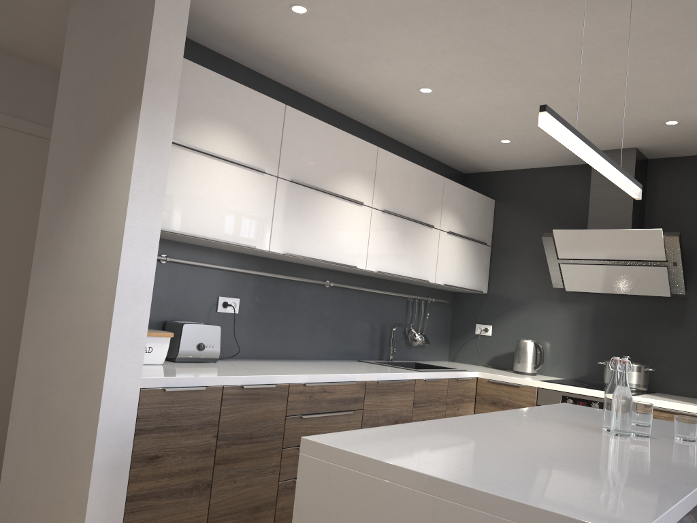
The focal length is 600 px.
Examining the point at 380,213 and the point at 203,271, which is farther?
the point at 380,213

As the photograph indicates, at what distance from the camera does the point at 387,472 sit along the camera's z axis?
136 cm

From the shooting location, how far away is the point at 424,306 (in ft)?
16.1

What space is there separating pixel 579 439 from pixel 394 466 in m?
0.87

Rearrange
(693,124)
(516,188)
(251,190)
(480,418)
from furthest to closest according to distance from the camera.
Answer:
(516,188) → (693,124) → (251,190) → (480,418)

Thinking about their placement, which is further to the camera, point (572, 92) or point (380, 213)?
point (380, 213)

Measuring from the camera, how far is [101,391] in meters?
2.19

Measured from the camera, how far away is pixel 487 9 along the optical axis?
254cm

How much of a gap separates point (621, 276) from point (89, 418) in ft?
11.6

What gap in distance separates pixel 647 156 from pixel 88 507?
4.08m

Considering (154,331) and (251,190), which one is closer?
(154,331)

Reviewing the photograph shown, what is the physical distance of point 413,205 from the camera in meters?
4.17

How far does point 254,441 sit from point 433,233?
2.19 metres

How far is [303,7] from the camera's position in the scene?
267 centimetres

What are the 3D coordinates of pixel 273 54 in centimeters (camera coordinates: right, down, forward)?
(-40, -110, 321)

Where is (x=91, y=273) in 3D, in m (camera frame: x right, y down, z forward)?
(-1.00, 0.05, 2.35)

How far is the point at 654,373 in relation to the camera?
4.16 m

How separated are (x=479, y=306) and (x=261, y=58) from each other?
9.19ft

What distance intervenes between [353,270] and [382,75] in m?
1.24

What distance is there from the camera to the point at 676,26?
252 centimetres

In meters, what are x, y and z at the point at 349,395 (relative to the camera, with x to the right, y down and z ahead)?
(0.01, 0.72, 3.25)

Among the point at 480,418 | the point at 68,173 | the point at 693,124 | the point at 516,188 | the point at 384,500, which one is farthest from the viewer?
the point at 516,188

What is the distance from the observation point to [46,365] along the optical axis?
2.49 metres
